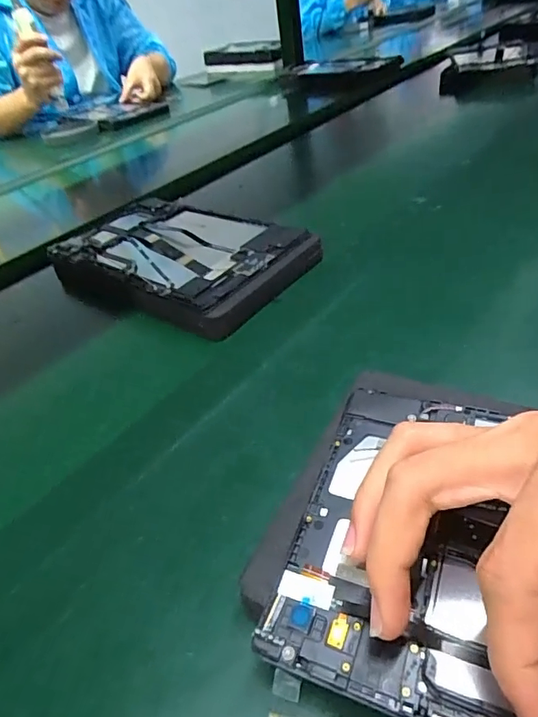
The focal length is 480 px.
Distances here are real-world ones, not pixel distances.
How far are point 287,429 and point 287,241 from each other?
0.21m

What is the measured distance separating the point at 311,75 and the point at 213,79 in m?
0.35

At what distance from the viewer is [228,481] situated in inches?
10.89

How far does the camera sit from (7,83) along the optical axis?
1143 millimetres

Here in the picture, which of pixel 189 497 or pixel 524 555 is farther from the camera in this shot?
pixel 189 497

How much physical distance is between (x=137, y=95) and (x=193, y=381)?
106.4cm

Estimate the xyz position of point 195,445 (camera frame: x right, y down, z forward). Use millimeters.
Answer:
(-46, 54, 298)

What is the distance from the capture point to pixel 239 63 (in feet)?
4.44

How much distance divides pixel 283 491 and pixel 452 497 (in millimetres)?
111

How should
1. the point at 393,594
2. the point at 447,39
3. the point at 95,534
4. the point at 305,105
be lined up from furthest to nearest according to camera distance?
1. the point at 447,39
2. the point at 305,105
3. the point at 95,534
4. the point at 393,594

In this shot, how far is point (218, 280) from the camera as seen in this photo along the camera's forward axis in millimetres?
412

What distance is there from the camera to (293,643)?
0.18 m

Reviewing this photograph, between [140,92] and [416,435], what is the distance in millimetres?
1229

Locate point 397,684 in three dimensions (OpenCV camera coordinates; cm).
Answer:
(4.5, 11.5, 16.9)

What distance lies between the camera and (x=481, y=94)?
0.88 meters

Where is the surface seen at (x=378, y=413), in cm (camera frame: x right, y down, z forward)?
(6.1, 3.0, 26.6)

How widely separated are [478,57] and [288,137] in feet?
1.42

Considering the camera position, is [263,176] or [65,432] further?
[263,176]

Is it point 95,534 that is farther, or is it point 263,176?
point 263,176

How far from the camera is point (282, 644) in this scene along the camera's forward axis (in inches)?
7.23

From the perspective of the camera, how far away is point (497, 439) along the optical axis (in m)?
0.17

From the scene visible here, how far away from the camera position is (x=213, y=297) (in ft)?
1.29

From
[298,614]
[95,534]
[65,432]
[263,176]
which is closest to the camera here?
[298,614]
